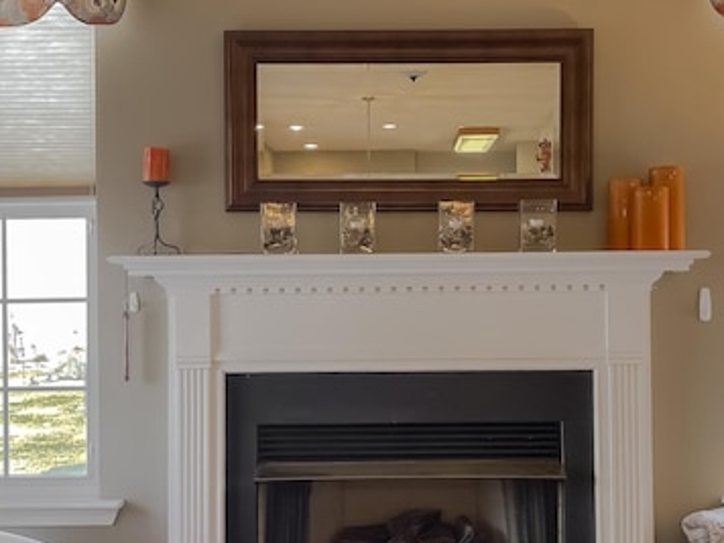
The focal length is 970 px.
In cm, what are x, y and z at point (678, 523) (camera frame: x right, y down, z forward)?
(100, 79, 297)

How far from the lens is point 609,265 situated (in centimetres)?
284

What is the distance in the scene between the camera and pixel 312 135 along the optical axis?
10.0 ft

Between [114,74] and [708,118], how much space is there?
1877 mm

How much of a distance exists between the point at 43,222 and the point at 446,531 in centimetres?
166

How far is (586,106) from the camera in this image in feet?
9.92

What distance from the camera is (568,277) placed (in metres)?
2.89

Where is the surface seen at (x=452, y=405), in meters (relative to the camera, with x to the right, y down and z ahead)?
(0.28, 0.41, 2.92)

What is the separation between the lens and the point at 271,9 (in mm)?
3133

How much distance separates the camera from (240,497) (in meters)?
2.91

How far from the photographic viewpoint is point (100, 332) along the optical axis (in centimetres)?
310

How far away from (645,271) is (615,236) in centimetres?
17

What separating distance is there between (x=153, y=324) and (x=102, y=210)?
0.39 m

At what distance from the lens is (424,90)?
3.07 m

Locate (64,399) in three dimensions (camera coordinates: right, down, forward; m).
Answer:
(-0.98, 0.43, 3.21)

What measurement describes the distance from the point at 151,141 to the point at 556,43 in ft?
4.27

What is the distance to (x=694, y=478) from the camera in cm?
298

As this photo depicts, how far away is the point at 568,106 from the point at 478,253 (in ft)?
1.81
